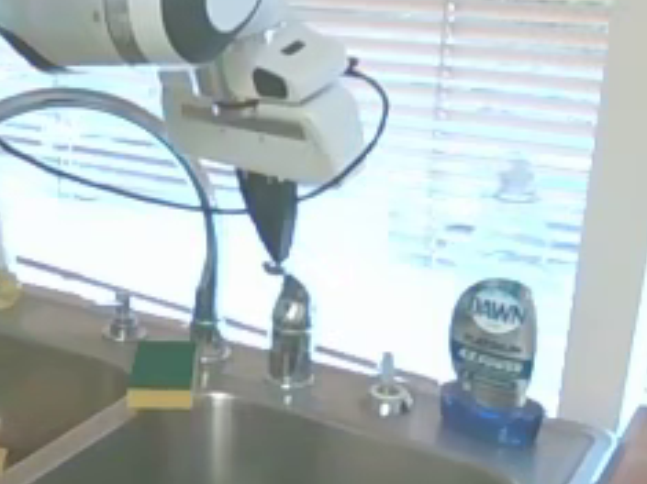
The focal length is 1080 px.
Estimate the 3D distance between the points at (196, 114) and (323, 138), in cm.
14.9
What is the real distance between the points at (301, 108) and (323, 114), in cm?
1.7
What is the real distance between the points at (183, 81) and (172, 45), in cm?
18.6
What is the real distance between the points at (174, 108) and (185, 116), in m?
0.012
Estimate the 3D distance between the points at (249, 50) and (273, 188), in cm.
13.0
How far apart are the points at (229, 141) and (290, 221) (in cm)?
9.0
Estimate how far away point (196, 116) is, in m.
0.918
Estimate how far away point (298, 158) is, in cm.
84.6
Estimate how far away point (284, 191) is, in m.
0.908
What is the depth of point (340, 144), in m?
0.818
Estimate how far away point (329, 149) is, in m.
0.812
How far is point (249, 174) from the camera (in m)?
0.916
